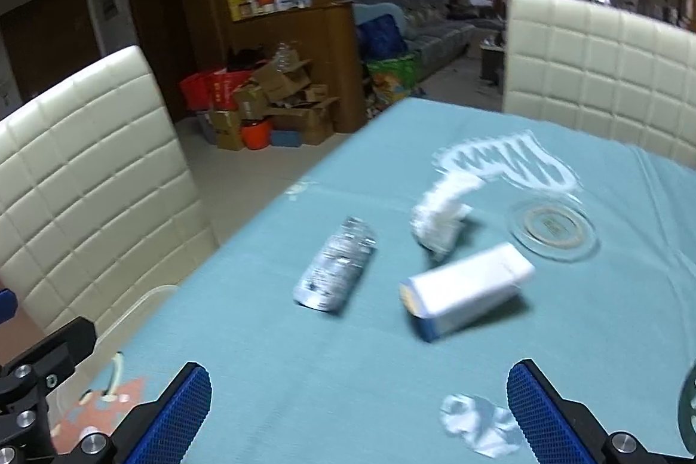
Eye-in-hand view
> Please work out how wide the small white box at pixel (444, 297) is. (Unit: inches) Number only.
1.5
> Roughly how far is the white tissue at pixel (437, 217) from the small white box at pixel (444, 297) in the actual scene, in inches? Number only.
2.3
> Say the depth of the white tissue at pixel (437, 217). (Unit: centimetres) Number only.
24.7
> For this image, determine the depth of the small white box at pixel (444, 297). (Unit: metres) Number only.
0.220
